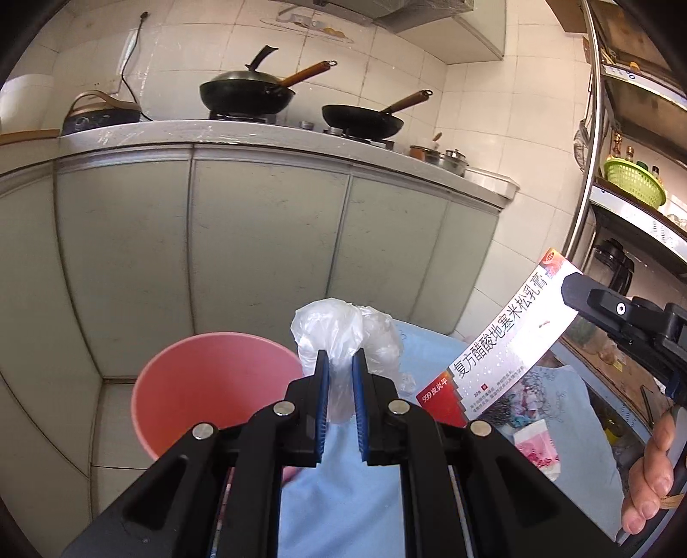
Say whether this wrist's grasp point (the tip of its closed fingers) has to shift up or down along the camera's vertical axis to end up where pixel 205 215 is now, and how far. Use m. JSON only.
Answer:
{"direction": "up", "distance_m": 0.209}

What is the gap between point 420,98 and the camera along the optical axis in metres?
0.564

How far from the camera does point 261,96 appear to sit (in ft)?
1.902

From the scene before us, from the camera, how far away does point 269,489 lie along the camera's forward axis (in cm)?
4.6

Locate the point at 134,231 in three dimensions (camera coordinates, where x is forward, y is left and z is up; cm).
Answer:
(46.1, 47.8, 13.7)

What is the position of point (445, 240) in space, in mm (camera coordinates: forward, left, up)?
(915, -385, 190)

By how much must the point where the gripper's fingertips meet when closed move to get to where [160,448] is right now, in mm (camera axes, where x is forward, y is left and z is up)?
(55, 184, -125)

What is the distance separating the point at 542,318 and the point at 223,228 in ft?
2.032

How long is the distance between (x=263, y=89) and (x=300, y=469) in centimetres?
83.1

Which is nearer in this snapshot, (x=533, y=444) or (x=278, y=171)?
(x=533, y=444)

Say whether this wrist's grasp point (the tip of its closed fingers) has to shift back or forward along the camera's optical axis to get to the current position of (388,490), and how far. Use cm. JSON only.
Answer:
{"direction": "forward", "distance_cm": 6.7}

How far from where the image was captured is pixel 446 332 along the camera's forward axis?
1.258 m

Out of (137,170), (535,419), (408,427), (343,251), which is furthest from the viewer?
(343,251)

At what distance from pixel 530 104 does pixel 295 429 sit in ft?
4.535

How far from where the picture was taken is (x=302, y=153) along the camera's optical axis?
55.8 cm

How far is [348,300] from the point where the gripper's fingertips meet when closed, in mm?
724

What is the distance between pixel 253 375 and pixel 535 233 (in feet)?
3.644

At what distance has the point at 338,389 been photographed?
0.118 m

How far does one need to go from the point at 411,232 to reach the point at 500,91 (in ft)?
3.115

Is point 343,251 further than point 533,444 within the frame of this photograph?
Yes

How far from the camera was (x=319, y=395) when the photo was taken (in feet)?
0.284

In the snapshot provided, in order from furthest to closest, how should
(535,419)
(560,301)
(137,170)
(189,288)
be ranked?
(189,288), (137,170), (535,419), (560,301)

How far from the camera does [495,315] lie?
1068mm

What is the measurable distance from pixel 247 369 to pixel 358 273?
51.7 cm

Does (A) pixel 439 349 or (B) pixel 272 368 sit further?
(A) pixel 439 349

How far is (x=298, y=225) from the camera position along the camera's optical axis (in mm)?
651

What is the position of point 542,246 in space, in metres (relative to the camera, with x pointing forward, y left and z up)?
(0.832, -0.812, 0.183)
